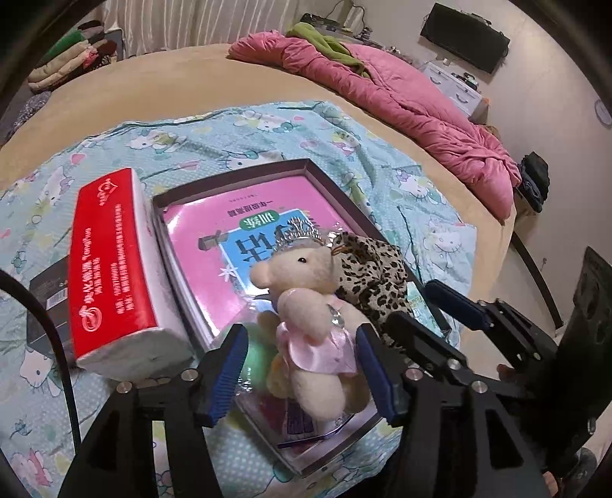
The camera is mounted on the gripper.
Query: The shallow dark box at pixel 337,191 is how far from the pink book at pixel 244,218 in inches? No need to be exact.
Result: 5 inches
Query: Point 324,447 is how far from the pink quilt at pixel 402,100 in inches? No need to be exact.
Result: 33 inches
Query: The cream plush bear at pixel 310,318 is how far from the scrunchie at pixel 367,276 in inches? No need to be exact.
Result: 3 inches
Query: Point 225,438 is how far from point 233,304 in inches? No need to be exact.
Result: 5 inches
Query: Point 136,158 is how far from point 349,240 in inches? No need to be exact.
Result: 14 inches
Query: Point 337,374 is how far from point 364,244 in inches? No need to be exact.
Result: 4 inches
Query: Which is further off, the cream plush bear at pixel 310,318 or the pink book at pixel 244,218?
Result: the pink book
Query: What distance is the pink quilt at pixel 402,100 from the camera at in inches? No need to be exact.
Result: 22 inches
